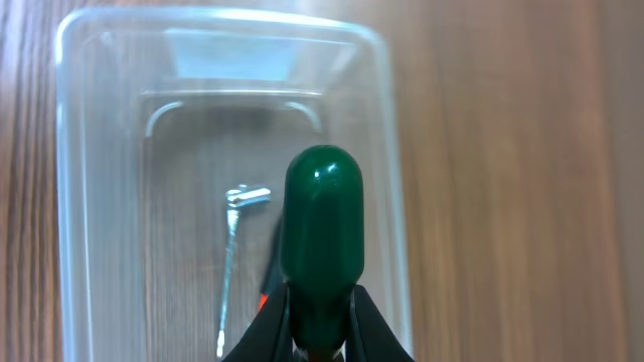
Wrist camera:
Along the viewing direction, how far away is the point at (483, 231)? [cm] roughly 34cm
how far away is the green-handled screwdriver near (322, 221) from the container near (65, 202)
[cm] roughly 26cm
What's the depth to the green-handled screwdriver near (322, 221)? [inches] roughly 3in
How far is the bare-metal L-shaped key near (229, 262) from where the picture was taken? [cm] roughly 27cm
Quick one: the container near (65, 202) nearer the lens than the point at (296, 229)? no
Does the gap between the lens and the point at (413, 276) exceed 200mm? yes
